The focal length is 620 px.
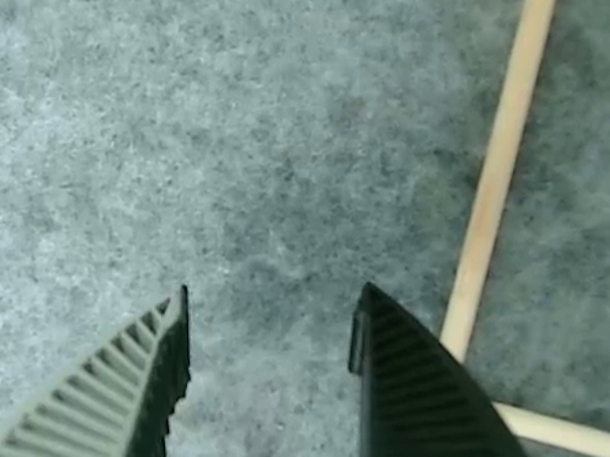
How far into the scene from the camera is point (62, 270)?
12.4cm

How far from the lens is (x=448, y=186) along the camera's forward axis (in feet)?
0.399

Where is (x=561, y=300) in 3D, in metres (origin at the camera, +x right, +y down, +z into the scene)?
(0.049, 0.014, 0.125)

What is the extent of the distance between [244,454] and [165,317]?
0.136ft

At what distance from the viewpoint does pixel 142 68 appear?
11.6 cm

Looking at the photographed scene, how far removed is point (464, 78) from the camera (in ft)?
0.385

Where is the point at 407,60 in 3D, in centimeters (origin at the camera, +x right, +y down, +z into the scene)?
(1.9, -3.1, 11.6)

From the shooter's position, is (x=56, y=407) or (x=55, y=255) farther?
(x=55, y=255)

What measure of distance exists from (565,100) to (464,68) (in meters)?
0.019

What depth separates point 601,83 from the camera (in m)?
0.117

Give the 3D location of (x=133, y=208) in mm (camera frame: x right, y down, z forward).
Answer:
(-34, -4, 121)

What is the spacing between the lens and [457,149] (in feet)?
0.394

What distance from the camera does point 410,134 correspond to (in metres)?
0.119

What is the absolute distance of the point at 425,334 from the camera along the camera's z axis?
0.351ft

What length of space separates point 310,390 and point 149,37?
77 millimetres

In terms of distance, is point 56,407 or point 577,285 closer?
point 56,407

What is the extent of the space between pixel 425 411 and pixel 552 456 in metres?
0.055

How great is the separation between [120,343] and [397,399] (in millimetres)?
45

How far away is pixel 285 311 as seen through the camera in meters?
0.126

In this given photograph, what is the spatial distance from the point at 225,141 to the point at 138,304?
0.126 ft

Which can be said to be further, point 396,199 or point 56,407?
point 396,199
